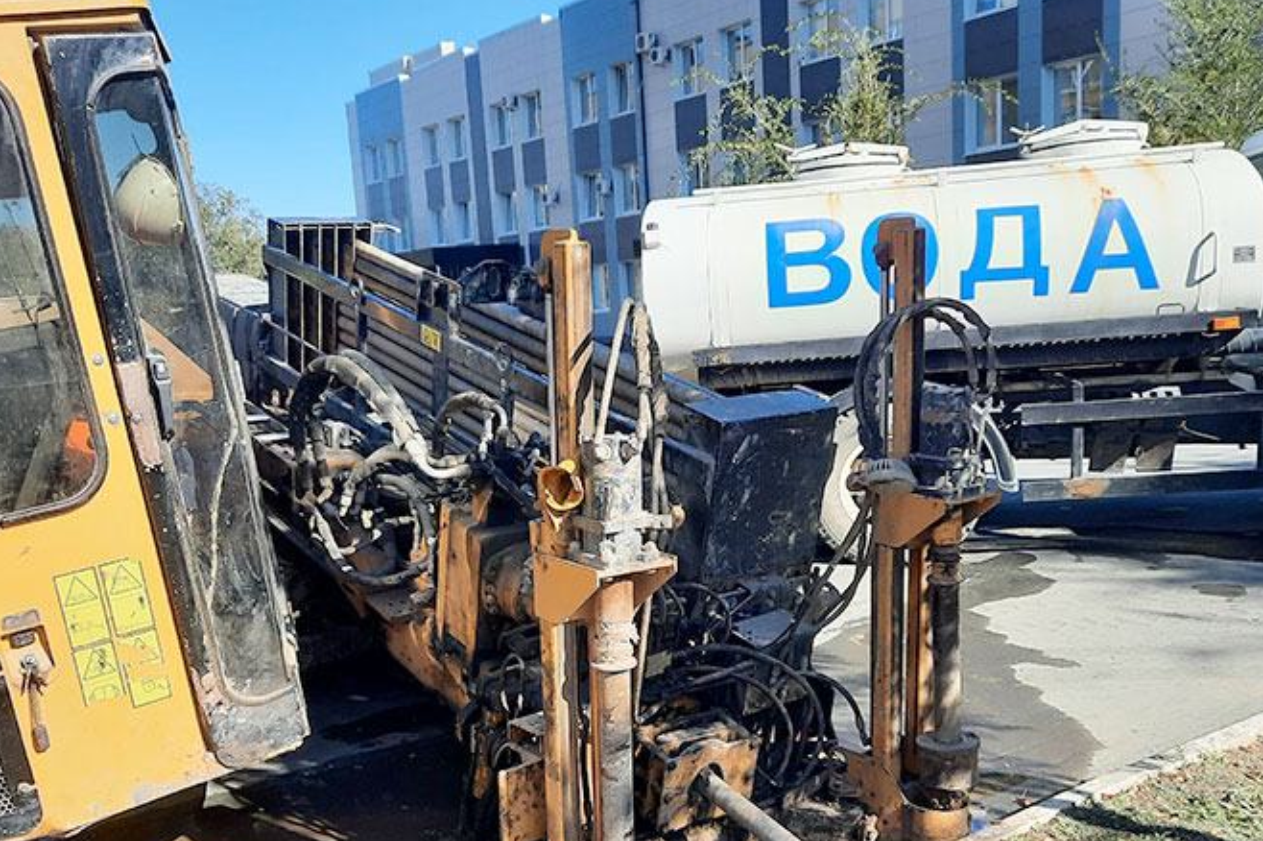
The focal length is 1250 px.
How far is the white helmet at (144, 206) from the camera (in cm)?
348.0
